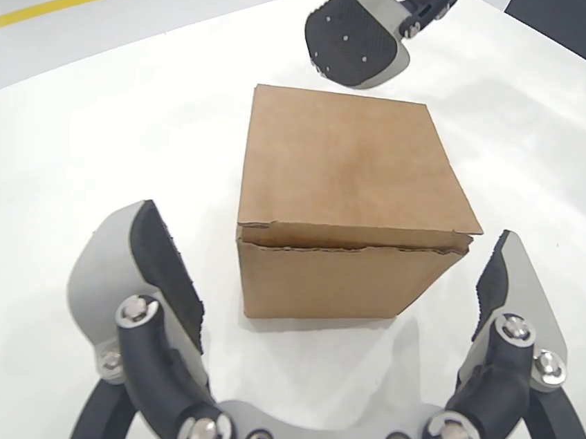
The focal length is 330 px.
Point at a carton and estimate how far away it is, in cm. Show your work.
Position in the image: (346, 193)
Edges: (239, 199), (479, 223)
Apparent size = √((479 − 239)² + (223 − 199)²) = 241 px
Real size ≈ 8.1 cm
Depth = focal length × real size ÷ apparent size = 330 × 8.1 ÷ 241 = 11.1 cm
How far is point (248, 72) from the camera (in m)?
0.283
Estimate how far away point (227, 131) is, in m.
0.243
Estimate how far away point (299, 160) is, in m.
0.118
